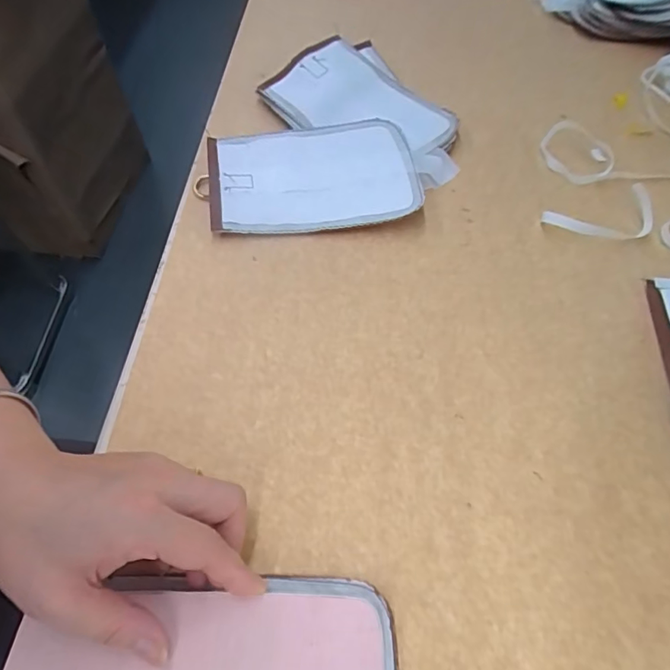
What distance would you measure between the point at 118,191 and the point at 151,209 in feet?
0.32

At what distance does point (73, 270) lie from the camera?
1.32 m

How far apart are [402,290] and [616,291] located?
0.566 ft

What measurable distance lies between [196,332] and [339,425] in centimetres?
12.6

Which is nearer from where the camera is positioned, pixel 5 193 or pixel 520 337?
pixel 520 337

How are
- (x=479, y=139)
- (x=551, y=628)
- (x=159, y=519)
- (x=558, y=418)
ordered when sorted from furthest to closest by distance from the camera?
(x=479, y=139) → (x=558, y=418) → (x=551, y=628) → (x=159, y=519)

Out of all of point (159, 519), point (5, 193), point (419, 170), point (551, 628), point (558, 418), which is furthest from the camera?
point (5, 193)

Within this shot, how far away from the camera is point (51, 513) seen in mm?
209

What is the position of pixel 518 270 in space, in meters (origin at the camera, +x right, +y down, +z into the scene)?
(0.152, -0.054, 0.385)

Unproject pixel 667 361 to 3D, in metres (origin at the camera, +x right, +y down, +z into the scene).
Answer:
(0.243, 0.019, 0.339)

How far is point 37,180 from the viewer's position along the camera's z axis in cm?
109.2

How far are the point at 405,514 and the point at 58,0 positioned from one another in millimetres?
1202

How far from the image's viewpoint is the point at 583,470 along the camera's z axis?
299 mm

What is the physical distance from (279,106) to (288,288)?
226 mm

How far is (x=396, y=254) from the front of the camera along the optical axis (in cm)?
39.1

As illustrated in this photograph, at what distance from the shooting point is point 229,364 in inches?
13.02

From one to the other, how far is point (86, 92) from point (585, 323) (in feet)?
4.19

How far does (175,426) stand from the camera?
1.000 feet

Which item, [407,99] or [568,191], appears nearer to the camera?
[568,191]

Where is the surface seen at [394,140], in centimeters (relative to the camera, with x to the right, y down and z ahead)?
(5.7, -18.5, 44.3)

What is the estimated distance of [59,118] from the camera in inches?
43.10

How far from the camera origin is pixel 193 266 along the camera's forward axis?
0.38 metres

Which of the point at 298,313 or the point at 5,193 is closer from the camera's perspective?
the point at 298,313
